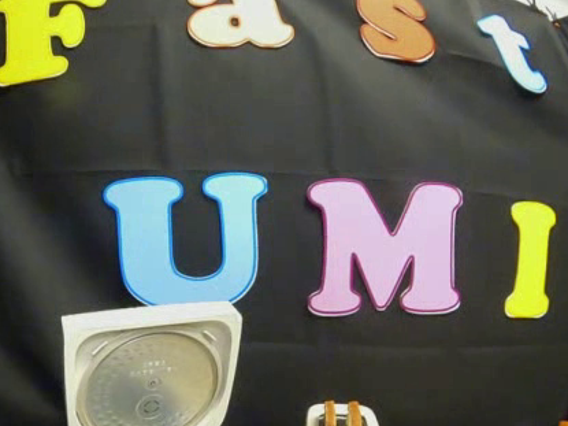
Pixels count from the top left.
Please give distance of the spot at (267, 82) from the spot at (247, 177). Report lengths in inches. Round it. around 10 in
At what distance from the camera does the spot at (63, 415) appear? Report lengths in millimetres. around 776 mm
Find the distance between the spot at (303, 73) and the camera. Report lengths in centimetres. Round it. around 95 cm
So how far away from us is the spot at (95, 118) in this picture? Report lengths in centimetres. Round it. around 86 cm
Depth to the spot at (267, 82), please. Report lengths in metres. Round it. around 0.93 m
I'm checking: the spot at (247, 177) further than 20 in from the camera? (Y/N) Y
